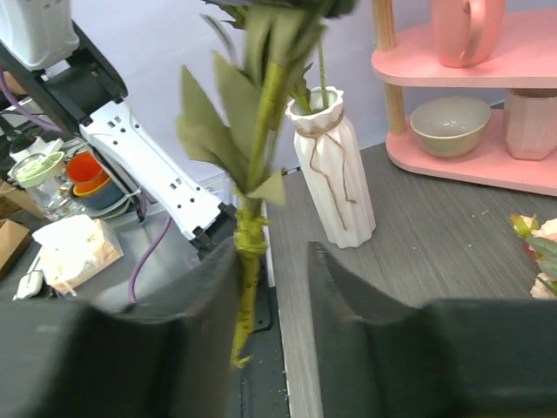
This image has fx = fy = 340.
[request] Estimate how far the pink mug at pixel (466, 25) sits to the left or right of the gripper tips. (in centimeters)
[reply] Right by 21.3cm.
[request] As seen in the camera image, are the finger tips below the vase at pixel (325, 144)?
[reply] Yes.
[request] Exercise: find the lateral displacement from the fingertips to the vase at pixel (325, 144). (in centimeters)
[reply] Right by 5.6cm.
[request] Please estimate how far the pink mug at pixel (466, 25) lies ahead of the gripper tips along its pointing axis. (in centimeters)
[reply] 32.3cm.
